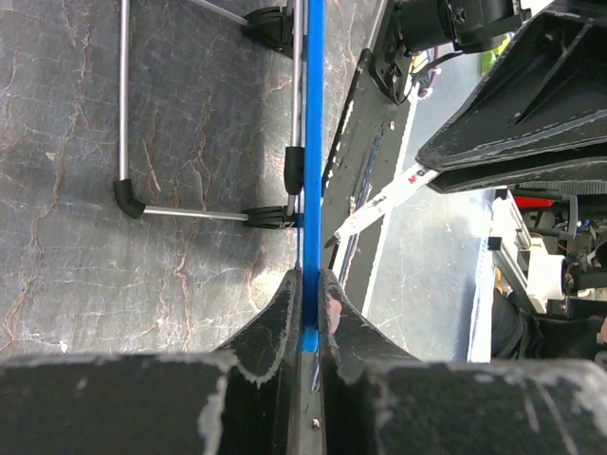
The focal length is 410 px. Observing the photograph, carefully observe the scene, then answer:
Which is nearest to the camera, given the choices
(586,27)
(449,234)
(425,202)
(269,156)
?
(586,27)

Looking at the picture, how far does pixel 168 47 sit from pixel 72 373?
0.289 meters

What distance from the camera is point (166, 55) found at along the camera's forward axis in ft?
0.920

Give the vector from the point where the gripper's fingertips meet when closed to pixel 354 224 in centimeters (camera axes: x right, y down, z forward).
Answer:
(2.0, -2.1, 2.9)

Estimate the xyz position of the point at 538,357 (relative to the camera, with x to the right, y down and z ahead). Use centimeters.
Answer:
(61.6, 34.2, 104.7)

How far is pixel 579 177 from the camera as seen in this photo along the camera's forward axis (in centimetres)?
16.4

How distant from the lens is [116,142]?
254 millimetres

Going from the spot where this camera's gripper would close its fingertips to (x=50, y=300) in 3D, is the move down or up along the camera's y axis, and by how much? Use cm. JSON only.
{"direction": "down", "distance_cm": 2.1}

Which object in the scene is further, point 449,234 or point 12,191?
point 449,234

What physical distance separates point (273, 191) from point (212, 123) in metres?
0.079

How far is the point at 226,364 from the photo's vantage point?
1.63 inches

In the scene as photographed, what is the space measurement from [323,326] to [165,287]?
20.8 cm

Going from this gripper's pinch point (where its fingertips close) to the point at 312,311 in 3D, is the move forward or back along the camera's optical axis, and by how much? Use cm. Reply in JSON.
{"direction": "back", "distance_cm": 4.4}

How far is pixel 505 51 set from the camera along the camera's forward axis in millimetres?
170

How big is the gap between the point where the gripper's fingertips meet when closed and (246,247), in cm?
19.1

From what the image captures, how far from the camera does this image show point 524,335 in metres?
1.089

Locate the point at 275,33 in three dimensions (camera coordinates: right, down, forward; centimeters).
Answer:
(-2.3, -16.0, 33.7)

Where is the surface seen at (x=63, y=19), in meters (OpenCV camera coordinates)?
(-0.135, -0.117, 0.232)

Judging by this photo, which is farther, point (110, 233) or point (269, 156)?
point (269, 156)

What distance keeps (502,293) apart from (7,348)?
0.998 meters

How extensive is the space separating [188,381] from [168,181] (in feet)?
0.858

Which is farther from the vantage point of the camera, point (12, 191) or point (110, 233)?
point (110, 233)

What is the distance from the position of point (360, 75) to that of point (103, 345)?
0.373m

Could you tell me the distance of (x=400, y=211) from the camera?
0.532m

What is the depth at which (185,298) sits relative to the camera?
0.290 m

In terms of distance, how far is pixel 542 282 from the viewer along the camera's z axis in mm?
1001

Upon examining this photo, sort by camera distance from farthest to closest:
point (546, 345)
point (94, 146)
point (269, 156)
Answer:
point (546, 345) → point (269, 156) → point (94, 146)
